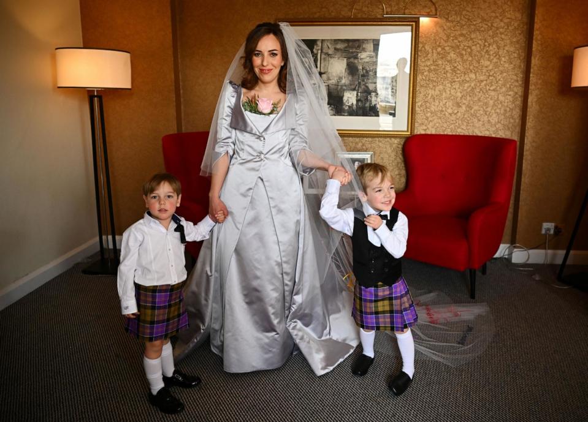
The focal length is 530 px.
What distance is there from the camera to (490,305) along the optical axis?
3.62m

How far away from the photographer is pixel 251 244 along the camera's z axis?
8.84ft

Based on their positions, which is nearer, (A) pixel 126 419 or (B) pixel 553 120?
(A) pixel 126 419

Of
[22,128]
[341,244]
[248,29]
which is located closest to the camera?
[341,244]

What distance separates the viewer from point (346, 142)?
15.5 feet

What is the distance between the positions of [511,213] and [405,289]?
254 cm

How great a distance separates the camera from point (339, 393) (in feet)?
8.39

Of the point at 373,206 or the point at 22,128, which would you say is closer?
the point at 373,206

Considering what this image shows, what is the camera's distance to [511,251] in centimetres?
470

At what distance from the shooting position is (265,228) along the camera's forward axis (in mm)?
2701

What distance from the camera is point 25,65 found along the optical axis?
3.91 metres

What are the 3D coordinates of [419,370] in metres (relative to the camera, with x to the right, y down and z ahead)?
(0.66, 0.84, 2.77)

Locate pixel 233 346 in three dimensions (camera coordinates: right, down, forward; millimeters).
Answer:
(-307, 695, 2686)

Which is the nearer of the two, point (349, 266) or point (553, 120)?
point (349, 266)

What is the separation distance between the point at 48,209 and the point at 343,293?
2.56 m

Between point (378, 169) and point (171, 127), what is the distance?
279cm

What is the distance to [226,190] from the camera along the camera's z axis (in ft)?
8.90

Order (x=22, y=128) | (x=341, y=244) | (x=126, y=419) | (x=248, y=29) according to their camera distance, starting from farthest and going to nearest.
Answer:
(x=248, y=29), (x=22, y=128), (x=341, y=244), (x=126, y=419)

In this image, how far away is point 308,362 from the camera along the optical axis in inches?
111

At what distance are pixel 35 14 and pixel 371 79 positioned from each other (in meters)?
2.72

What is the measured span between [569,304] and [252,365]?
7.57ft

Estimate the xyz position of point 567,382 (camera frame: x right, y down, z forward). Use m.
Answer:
(1.36, 0.86, 2.62)

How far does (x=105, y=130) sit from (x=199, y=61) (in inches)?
42.6
